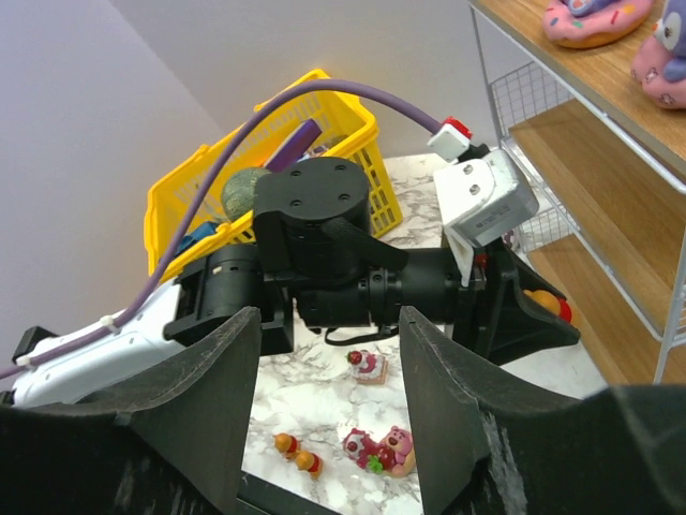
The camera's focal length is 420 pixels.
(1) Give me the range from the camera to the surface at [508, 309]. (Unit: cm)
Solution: 27.3
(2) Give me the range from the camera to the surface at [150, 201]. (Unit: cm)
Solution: 85.7
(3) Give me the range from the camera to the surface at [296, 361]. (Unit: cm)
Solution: 75.9
